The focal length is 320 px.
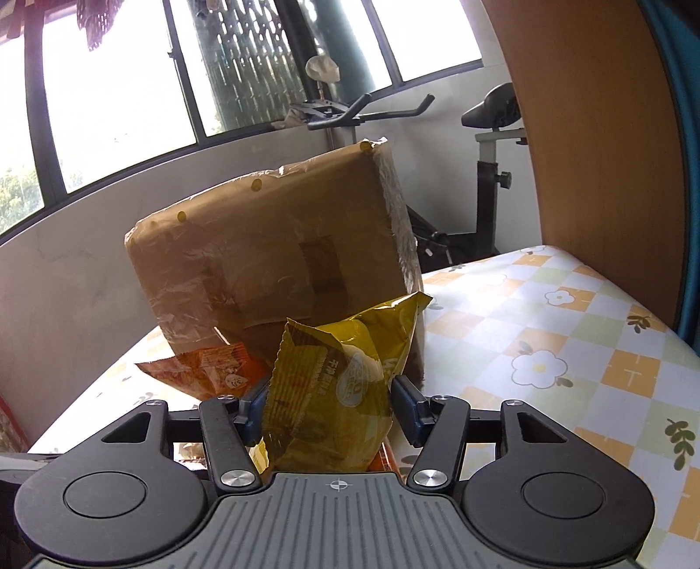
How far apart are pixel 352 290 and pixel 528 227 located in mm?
1085

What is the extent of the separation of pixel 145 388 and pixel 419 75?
1.612 metres

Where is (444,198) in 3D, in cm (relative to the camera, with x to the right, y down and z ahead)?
(47.4, -48.1, 132.1)

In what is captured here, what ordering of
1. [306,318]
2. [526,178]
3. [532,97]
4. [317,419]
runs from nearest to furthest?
[317,419]
[306,318]
[532,97]
[526,178]

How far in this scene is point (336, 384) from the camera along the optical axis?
0.348 feet

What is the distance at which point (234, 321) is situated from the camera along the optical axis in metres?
0.320

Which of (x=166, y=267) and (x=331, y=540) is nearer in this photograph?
(x=331, y=540)

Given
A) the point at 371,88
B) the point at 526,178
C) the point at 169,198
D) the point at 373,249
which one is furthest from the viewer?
the point at 371,88

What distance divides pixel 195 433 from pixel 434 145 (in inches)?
55.89

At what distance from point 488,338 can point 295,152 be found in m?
1.479

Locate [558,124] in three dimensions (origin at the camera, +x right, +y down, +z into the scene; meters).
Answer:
(0.389, -0.322, 0.404)

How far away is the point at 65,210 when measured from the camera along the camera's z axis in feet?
2.951

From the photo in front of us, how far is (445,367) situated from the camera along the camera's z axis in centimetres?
31.7

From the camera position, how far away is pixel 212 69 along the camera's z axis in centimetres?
136.4

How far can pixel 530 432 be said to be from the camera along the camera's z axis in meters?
0.076

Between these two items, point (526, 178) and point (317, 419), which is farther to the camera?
point (526, 178)

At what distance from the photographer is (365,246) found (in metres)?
0.258

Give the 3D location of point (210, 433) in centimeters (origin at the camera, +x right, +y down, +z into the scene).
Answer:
(-3.1, 3.1, 7.3)

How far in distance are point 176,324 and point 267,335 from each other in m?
0.122

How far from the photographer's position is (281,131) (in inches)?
56.74

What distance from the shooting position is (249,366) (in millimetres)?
254

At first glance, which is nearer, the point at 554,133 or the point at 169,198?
the point at 554,133

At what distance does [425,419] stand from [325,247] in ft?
0.637
